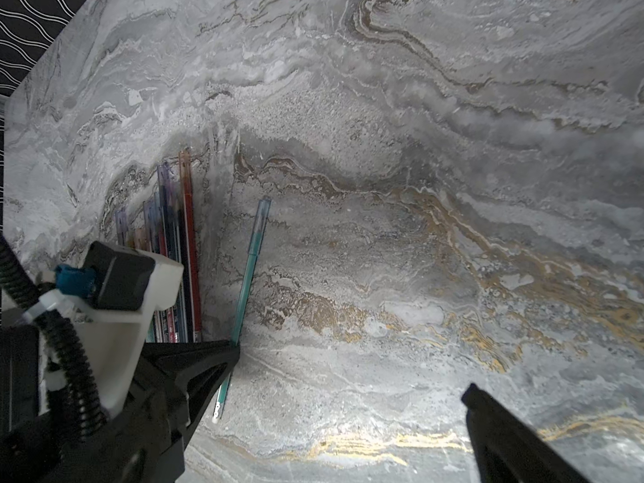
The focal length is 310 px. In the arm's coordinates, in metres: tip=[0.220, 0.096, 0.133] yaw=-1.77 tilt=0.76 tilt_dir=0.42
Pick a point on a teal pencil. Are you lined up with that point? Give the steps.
Teal pencil: pixel (262, 214)
Spot straight below the gripper: (412, 341)
Error right in the picture ≈ -0.130 m
Error up in the picture ≈ 0.092 m
Picture right, in the arm's axes = (cos(yaw), sin(yaw)) = (cos(-1.77), sin(-1.77)) = (-0.198, -0.980)
Picture up, in the arm's axes = (-sin(yaw), cos(yaw)) = (0.980, -0.198)
Move = error right * picture right + error up * picture up = -0.130 * (-0.198, -0.980) + 0.092 * (0.980, -0.198) = (0.116, 0.109) m
Goal = tip + move = (0.220, 0.096) + (0.116, 0.109) = (0.336, 0.205) m
Length of the move = sqrt(0.116^2 + 0.109^2) = 0.159 m
Lined up (within 0.02 m)? 0.159 >= 0.02, so no
